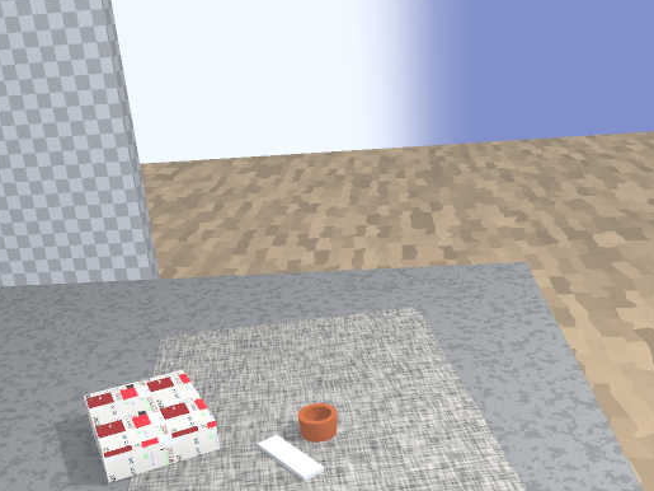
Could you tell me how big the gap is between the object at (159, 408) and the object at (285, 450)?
1.3 in
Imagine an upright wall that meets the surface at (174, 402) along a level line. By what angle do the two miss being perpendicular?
0°
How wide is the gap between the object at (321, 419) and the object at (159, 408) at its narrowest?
2.7 in
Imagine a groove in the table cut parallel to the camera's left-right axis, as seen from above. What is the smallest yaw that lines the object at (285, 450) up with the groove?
52°
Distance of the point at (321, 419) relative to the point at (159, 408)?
5.5 in
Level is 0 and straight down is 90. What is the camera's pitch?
18°
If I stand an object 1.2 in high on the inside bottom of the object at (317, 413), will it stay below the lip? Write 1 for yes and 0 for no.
0
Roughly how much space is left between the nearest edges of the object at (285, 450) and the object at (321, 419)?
0.6 in
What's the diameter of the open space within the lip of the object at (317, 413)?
0.9 in
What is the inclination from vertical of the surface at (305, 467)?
89°
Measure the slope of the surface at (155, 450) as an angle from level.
90°
